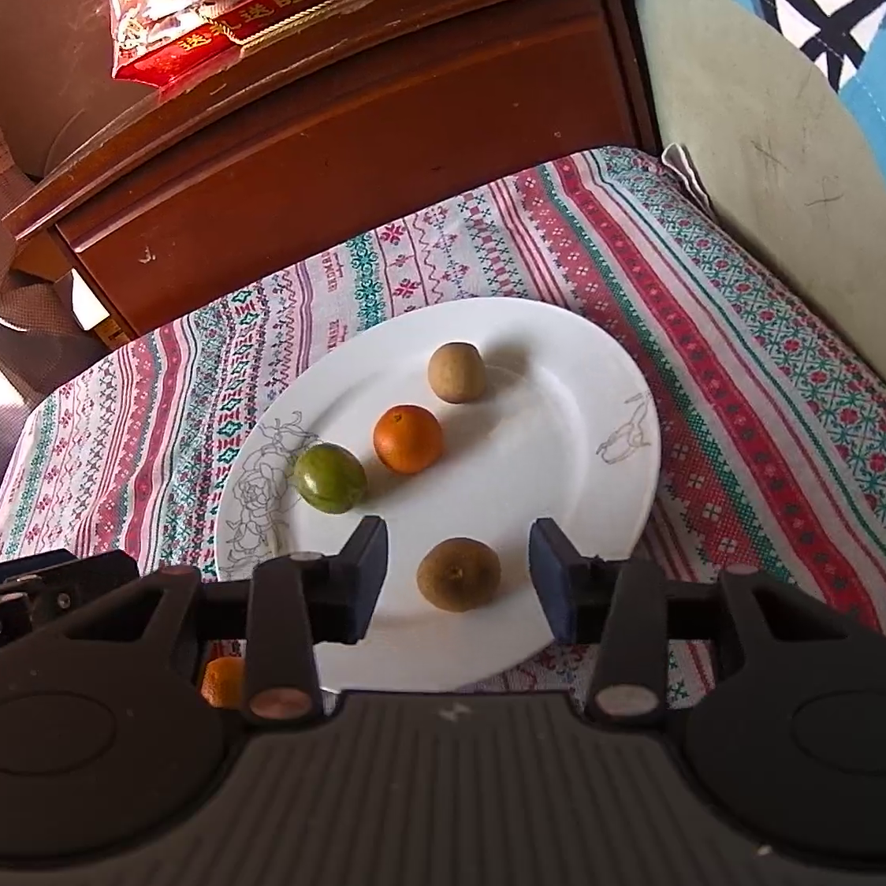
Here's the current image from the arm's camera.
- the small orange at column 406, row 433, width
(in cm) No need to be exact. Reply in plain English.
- 3 centimeters or so.
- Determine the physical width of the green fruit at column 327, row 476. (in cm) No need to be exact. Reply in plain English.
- Roughly 3 centimeters.
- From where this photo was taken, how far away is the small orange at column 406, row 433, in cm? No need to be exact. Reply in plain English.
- Roughly 25 centimeters from the viewpoint.
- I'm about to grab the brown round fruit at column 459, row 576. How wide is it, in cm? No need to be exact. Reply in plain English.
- Maybe 3 centimeters.
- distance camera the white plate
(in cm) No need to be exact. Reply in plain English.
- Estimated at 24 centimeters.
